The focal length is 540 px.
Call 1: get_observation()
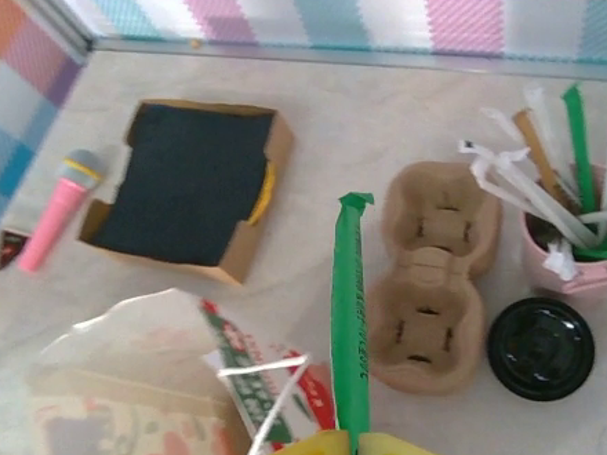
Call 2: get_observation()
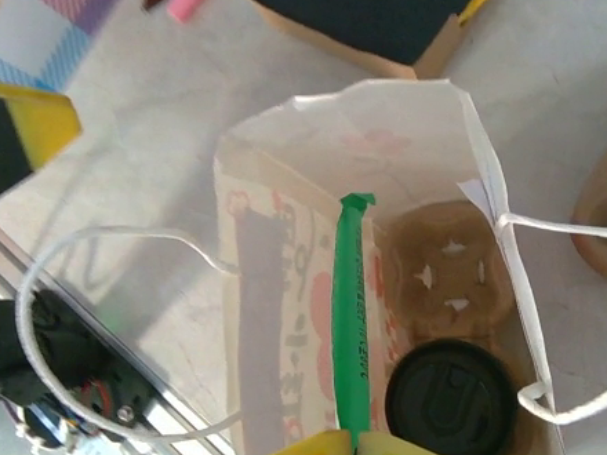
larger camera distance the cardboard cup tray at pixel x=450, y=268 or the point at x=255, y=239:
The cardboard cup tray at pixel x=450, y=268.
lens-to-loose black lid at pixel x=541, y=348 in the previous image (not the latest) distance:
18.3 in.
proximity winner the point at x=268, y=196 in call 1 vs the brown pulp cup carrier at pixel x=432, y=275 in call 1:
The brown pulp cup carrier at pixel x=432, y=275 in call 1.
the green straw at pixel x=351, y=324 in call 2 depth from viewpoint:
4.4 in.
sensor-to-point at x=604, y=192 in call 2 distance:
14.3 in.
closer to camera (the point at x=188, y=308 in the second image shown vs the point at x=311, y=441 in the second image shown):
The point at x=311, y=441 in the second image shown.
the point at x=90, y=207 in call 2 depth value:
25.6 in.
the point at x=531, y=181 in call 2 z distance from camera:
18.2 in.
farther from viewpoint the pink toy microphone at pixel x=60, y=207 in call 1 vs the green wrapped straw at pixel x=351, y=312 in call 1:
The pink toy microphone.
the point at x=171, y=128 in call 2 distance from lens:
24.8 in.
